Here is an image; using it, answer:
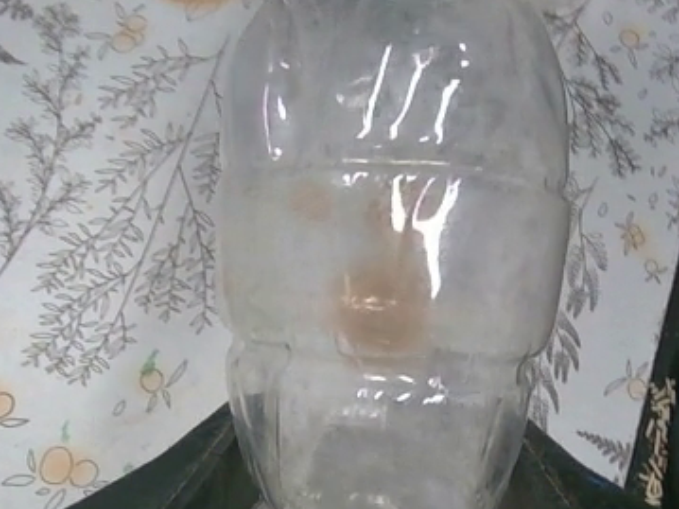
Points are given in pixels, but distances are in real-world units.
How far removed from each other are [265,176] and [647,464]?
9.68 inches

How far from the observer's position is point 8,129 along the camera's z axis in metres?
0.299

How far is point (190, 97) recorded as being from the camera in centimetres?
30.9

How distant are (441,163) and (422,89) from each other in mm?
11

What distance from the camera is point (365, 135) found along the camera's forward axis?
99mm

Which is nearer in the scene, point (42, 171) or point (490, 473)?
point (490, 473)

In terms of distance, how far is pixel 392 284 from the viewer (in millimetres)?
93

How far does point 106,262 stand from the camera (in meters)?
0.283

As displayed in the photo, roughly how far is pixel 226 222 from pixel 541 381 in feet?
0.655

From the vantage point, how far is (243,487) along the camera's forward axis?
0.118 m

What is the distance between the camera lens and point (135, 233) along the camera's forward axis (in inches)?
11.31

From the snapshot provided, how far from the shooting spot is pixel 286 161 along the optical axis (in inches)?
3.99

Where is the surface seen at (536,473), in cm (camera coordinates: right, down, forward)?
(2.7, 3.0, 9.9)

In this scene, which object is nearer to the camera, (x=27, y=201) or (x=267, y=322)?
(x=267, y=322)

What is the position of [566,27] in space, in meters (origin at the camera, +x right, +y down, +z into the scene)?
(0.101, -0.101, 0.335)

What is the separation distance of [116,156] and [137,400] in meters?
0.096

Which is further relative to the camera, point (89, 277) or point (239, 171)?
point (89, 277)
